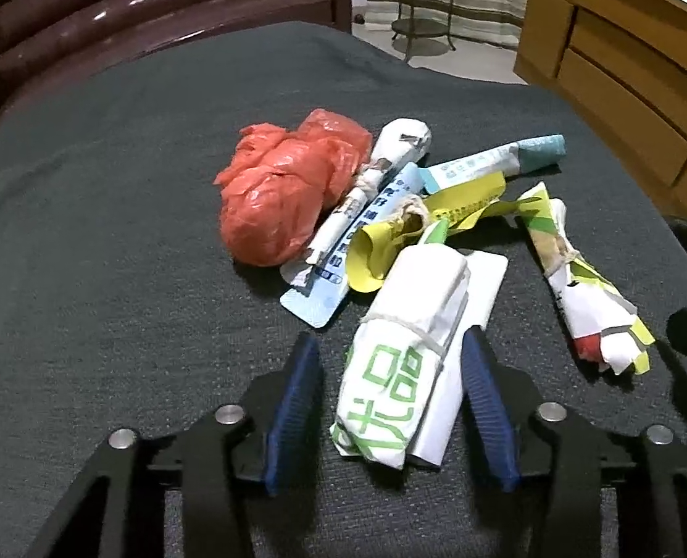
Query: Is a white-and-blue wrapper visible? Answer in JSON.
Result: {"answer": true}
Query: Do you see a flat white strip anywhere? Answer in JSON.
Result: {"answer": true}
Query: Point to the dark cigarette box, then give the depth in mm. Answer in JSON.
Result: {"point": null, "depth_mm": null}
Query: Check whether the camera can see a crumpled flyer. Answer in JSON.
Result: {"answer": true}
Query: Can you see a teal-tipped tube? Answer in JSON.
Result: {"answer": true}
